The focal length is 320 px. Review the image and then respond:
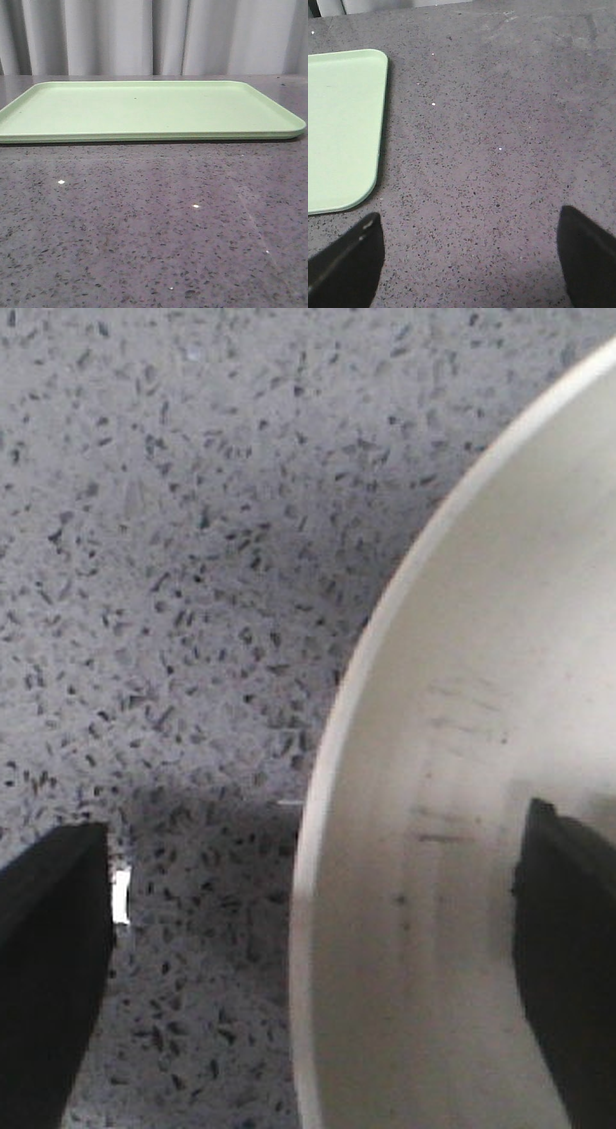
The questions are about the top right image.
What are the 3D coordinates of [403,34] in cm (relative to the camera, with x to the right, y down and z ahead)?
(-9.6, -19.7, 52.1)

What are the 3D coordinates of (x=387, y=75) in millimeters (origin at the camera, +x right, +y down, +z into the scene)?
(-106, -111, 453)

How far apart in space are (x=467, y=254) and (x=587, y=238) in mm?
208

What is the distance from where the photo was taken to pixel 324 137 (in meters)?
0.383

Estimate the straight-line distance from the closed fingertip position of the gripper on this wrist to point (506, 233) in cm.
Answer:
18.5

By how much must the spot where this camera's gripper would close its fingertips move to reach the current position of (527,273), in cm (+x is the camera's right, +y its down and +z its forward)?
(5.0, 7.2, 15.4)

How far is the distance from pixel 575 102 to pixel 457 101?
0.149m

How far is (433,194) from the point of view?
325mm

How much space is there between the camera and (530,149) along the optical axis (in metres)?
0.352

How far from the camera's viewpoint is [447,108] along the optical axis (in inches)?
15.86

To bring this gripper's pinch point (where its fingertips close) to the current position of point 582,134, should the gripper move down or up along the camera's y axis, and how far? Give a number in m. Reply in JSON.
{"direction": "up", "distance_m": 0.052}

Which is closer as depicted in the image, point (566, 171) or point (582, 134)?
point (566, 171)

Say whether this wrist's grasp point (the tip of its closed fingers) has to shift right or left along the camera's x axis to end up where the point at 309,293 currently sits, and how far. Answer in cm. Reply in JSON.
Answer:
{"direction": "left", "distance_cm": 3.7}

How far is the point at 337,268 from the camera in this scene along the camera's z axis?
0.260 feet

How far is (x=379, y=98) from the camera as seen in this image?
0.420 metres

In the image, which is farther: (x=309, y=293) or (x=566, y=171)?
(x=566, y=171)

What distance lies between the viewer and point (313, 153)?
14.50 inches

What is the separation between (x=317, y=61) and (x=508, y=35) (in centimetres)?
29.4

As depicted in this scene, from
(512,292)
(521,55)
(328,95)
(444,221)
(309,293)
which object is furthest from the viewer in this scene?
(521,55)

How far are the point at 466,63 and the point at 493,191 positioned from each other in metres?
0.221

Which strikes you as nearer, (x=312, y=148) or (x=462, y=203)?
(x=462, y=203)

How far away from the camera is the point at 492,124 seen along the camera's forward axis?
1.246ft

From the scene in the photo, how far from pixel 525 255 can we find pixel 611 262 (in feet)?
0.700

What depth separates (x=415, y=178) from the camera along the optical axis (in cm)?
33.9

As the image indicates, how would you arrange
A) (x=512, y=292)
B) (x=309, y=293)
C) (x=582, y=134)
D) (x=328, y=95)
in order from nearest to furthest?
(x=309, y=293)
(x=512, y=292)
(x=582, y=134)
(x=328, y=95)

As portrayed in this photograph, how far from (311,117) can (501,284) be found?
306 mm

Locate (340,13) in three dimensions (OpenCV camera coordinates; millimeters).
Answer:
(-222, -257, 582)
